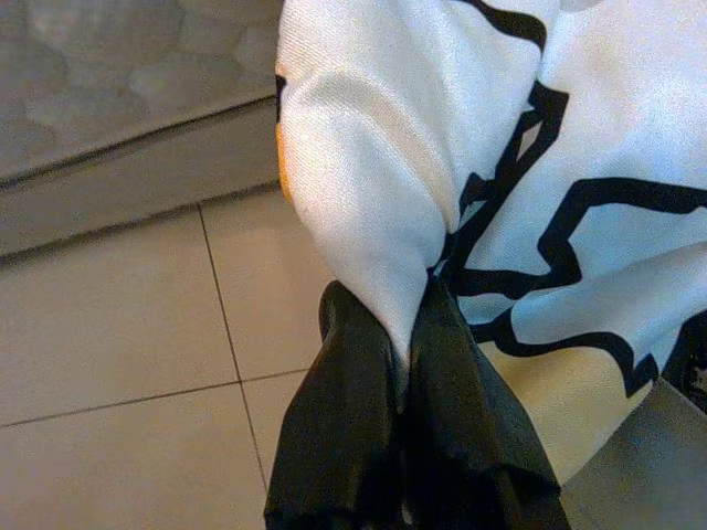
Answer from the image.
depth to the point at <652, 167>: 9.0 centimetres
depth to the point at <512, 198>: 9.5 centimetres
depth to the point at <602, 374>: 10.6 centimetres
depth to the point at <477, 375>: 6.3 centimetres
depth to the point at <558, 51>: 9.8 centimetres
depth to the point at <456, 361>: 6.5 centimetres
